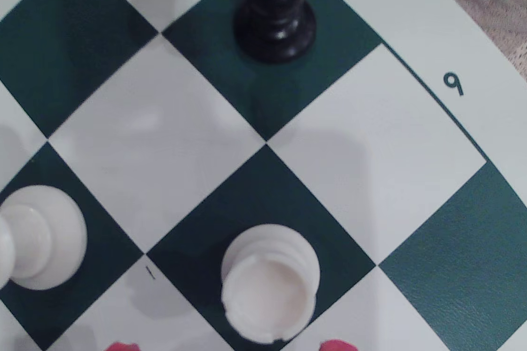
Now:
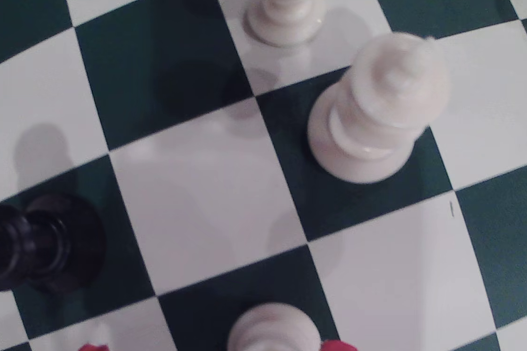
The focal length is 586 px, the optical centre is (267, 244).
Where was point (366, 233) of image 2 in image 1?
[84, 327]
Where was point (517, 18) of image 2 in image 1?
[159, 31]
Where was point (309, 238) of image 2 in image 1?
[44, 348]
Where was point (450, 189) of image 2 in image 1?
[142, 254]
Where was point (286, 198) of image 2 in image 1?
[13, 321]
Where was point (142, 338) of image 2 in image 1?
out of view
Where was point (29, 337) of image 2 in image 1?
out of view
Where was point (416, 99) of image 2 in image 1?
out of view
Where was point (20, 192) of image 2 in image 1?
out of view
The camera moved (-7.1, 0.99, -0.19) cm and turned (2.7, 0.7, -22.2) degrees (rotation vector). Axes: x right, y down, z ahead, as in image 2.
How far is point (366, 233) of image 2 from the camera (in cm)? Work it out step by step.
In image 1: (84, 327)
Lens distortion: too large to triangulate
Depth by eye ≈ 12.8 cm
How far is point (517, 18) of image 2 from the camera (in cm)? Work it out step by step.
In image 1: (159, 31)
Lens distortion: too large to triangulate
Depth by eye ≈ 12.6 cm
